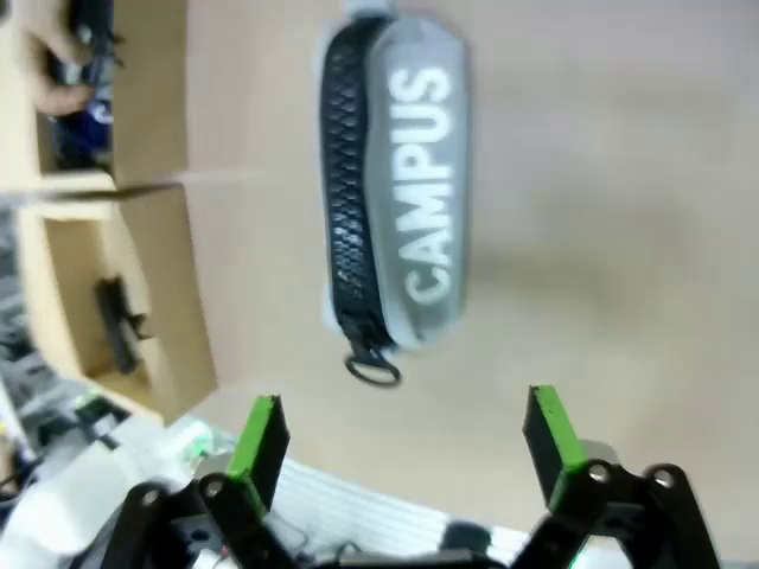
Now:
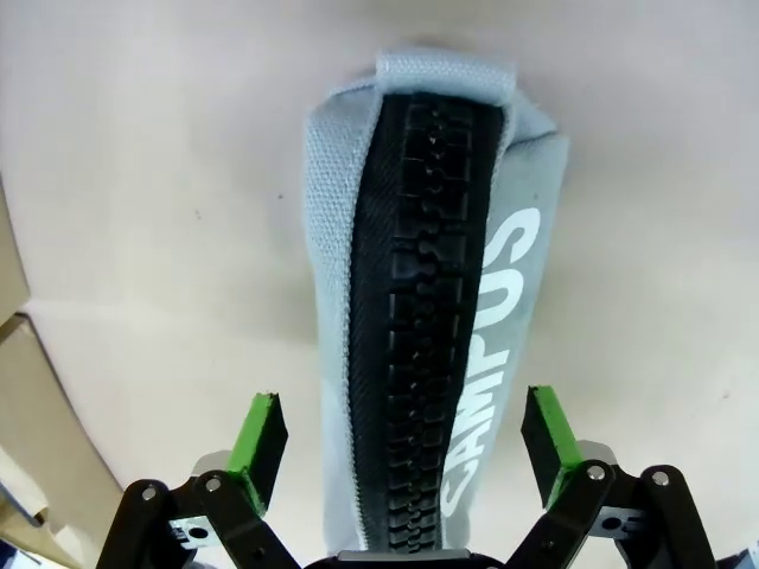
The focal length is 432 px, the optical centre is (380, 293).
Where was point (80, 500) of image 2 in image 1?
[176, 326]
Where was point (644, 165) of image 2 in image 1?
[531, 56]
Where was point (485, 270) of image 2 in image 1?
[411, 103]
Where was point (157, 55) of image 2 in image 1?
[279, 29]
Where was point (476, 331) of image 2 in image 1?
[415, 144]
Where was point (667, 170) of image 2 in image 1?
[549, 57]
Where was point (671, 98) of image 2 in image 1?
[542, 15]
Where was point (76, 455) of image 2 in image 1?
[185, 293]
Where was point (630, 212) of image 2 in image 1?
[528, 86]
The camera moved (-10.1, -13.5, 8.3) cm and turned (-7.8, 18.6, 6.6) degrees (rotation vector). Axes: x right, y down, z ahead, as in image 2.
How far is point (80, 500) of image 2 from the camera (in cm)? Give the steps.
In image 1: (176, 326)
Lens distortion: too large to triangulate
Depth ≈ 23.1 cm
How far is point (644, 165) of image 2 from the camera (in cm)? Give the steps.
In image 1: (531, 56)
Lens distortion: too large to triangulate
Depth ≈ 14.0 cm
